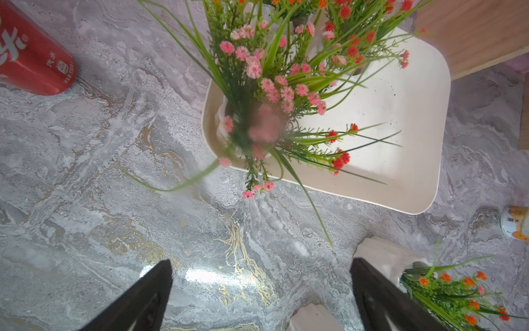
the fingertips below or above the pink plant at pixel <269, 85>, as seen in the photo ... Below
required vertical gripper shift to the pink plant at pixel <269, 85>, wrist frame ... Up 0.074 m
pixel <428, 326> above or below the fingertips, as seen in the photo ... Below
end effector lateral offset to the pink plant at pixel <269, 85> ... Right 0.005 m
